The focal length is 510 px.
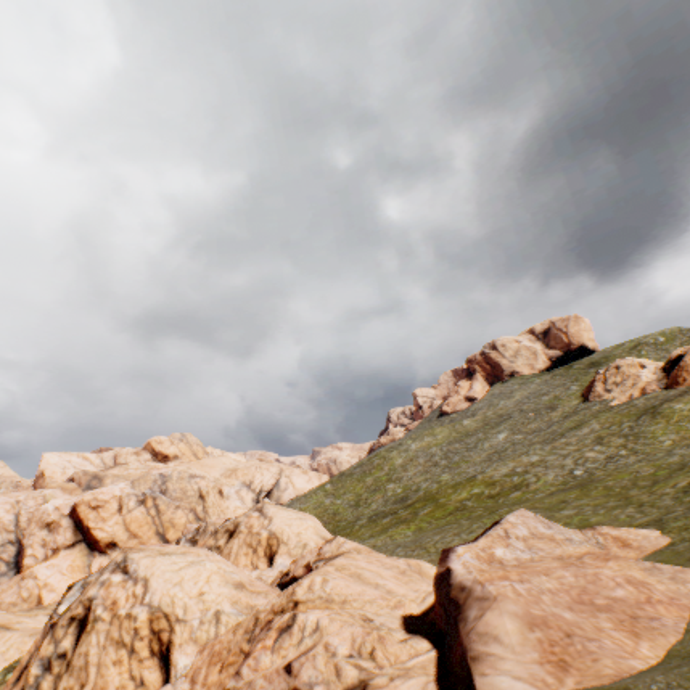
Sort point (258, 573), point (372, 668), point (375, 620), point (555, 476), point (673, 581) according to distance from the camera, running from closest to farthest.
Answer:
point (372, 668) < point (673, 581) < point (375, 620) < point (258, 573) < point (555, 476)

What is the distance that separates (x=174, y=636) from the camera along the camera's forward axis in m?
19.0

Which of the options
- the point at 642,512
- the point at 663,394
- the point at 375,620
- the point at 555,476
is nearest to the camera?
the point at 375,620

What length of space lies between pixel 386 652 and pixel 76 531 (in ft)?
232

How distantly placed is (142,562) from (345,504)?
2239 inches

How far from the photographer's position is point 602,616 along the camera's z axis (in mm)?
10944

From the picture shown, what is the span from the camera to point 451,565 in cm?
1449

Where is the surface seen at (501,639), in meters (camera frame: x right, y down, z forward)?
(2.78, 5.46, 9.62)

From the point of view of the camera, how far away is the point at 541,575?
43.2ft

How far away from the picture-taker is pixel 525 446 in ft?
229

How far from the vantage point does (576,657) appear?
904 cm

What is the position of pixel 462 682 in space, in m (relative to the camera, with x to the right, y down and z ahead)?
(2.10, 6.32, 9.59)

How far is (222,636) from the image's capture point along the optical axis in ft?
57.6

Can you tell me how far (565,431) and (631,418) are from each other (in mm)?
8648

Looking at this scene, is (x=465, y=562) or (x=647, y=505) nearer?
(x=465, y=562)

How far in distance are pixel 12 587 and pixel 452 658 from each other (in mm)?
70763

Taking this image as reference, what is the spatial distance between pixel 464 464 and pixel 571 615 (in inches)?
2608

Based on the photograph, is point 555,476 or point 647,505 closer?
point 647,505

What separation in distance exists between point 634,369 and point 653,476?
168 ft

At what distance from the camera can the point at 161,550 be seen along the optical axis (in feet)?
78.4

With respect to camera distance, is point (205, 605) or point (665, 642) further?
point (205, 605)

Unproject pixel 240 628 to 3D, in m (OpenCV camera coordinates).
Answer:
(-3.72, 9.92, 17.07)

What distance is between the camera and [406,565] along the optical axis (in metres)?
23.3
